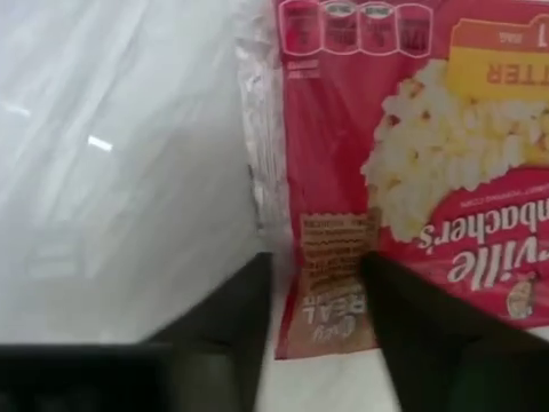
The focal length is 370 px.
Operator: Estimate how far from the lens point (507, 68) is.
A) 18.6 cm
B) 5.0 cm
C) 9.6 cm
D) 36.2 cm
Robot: C
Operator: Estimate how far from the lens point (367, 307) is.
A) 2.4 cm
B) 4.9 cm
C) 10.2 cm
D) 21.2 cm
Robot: C
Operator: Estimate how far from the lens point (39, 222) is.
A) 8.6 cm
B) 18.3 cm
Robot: A
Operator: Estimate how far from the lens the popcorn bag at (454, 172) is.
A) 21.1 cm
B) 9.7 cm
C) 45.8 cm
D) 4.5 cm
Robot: B
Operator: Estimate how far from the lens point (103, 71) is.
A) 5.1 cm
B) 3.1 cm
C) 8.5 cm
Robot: C
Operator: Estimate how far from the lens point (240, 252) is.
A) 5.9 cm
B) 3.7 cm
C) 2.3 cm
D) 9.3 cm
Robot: D
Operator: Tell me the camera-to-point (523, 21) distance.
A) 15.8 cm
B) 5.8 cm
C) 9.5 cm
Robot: C
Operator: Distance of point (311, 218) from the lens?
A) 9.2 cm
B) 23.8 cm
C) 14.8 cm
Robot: A
